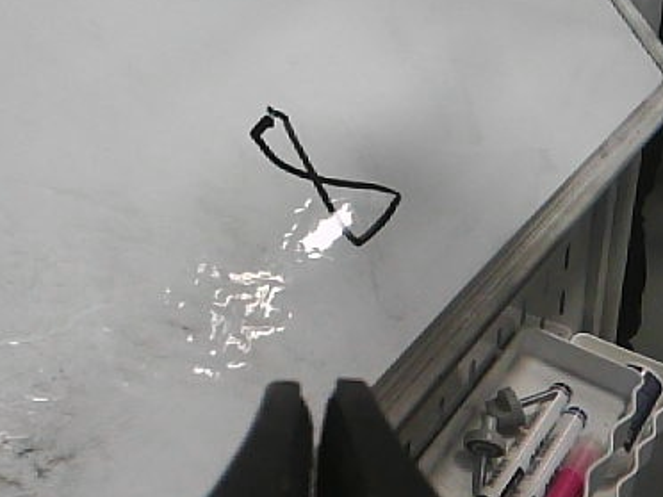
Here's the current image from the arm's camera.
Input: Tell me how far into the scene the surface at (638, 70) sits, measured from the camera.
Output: The camera is 594 mm from the surface at (638, 70).
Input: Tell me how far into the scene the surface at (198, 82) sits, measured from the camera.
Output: The camera is 357 mm from the surface at (198, 82).
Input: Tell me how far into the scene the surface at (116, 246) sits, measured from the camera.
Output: The camera is 309 mm from the surface at (116, 246).
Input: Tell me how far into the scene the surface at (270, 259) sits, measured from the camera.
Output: The camera is 348 mm from the surface at (270, 259).
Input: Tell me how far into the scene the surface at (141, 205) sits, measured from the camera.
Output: The camera is 321 mm from the surface at (141, 205).
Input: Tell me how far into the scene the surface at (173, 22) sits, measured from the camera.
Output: The camera is 359 mm from the surface at (173, 22).
